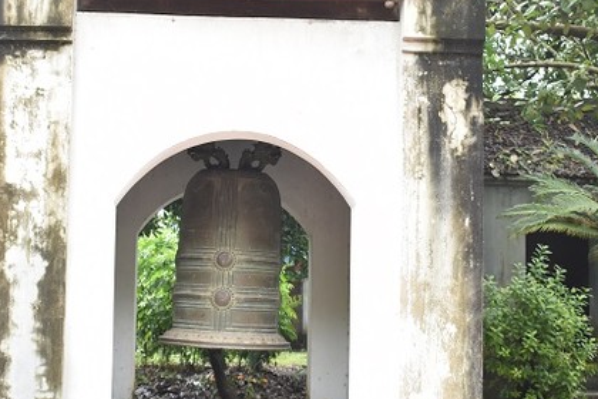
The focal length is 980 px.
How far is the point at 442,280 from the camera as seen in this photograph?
250 inches

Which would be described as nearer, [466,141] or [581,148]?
[466,141]

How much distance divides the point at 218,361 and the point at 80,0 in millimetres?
6019

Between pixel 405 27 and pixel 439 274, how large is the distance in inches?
64.0

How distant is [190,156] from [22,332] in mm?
2607

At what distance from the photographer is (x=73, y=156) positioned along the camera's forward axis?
6.32 meters

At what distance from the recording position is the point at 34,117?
624cm

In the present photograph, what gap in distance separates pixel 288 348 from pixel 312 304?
62.5 inches

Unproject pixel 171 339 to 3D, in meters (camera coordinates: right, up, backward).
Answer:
(-0.92, -1.02, -7.07)

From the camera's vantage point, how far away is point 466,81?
21.2 feet

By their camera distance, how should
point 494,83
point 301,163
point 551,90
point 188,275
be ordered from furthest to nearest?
point 494,83 → point 551,90 → point 301,163 → point 188,275

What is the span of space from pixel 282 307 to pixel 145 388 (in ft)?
7.38

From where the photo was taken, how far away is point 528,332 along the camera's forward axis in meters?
11.6

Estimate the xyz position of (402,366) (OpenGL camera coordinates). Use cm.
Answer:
(66, -108, -629)

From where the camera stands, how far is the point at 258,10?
7.42m

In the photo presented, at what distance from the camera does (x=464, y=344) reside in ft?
20.7

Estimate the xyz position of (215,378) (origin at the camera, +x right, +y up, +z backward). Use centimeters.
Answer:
(-105, -225, -1226)

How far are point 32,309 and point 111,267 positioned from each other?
0.57m

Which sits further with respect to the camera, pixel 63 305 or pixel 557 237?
pixel 557 237

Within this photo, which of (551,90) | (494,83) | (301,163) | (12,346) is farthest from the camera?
(494,83)

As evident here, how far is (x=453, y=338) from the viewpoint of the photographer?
6.33 meters

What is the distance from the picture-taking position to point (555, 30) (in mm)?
11538

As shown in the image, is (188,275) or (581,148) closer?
(188,275)
